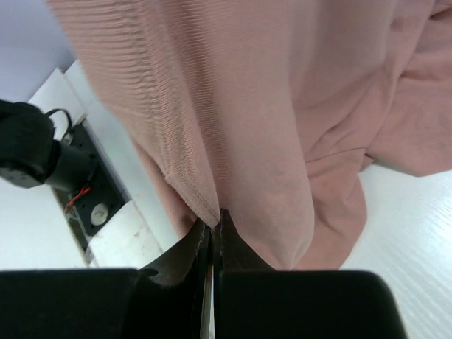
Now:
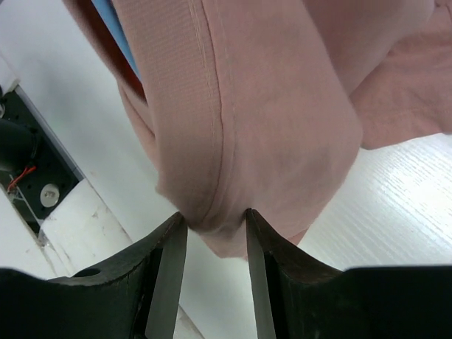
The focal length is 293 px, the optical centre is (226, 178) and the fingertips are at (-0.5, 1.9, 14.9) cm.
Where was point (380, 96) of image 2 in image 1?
[425, 120]
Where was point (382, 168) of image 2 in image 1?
[431, 196]
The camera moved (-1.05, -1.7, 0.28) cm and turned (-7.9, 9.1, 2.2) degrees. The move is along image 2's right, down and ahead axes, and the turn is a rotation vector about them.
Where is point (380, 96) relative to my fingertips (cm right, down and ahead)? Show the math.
Same point in image 1: (425, 120)
Lens distortion: small
Without the rotation = (425, 120) rotated by (7.9, -9.1, -2.2) degrees = (366, 77)
Parallax in y = 77 - 96 = -19 px
Pixels from centre = 77 - 178 = -101 px
Depth = (focal length × move down - pixels from centre × move ahead) / parallax = (293 × (-1.7) - (-101) × 0.28) / (-19) = (-498.1 - (-28.28)) / (-19) = -469.82 / (-19) = 24.7 cm
Right of the camera ≈ 13.2 cm
Down from the camera ≈ -7.0 cm
Offset = (right, down, depth) - fingertips = (13.2, -7.0, 24.7) - (-0.5, 1.9, 14.9) = (13.7, -8.9, 9.8) cm
If I closed now, would that point be between the fingertips? no
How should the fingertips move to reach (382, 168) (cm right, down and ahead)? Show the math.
Same point in image 1: (431, 196)
Lens distortion: small
Without the rotation = (431, 196) rotated by (7.9, -9.1, -2.2) degrees = (368, 149)
Parallax in y = 149 - 168 = -19 px
Pixels from centre = 149 - 178 = -29 px
Depth = (focal length × move down - pixels from centre × move ahead) / parallax = (293 × (-1.7) - (-29) × 0.28) / (-19) = (-498.1 - (-8.12)) / (-19) = -489.98 / (-19) = 25.8 cm
Right of the camera ≈ 13.9 cm
Down from the camera ≈ -0.9 cm
Offset = (right, down, depth) - fingertips = (13.9, -0.9, 25.8) - (-0.5, 1.9, 14.9) = (14.4, -2.8, 10.9) cm
If I closed now, would that point be between the fingertips? no
